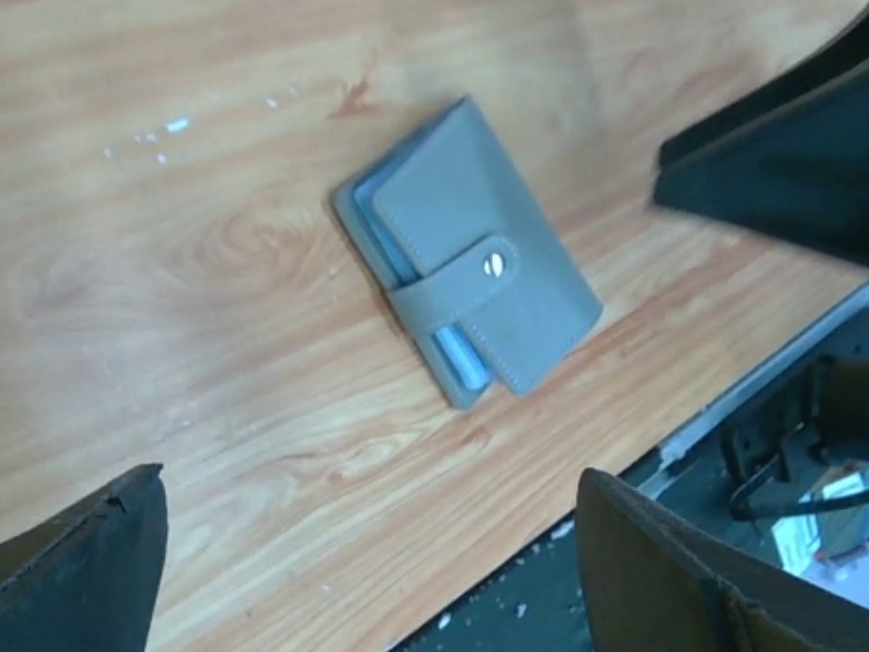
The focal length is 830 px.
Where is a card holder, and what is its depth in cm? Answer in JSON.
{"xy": [499, 308], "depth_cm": 32.5}
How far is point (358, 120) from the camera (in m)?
0.316
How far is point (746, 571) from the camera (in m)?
0.099
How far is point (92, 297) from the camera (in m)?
0.258
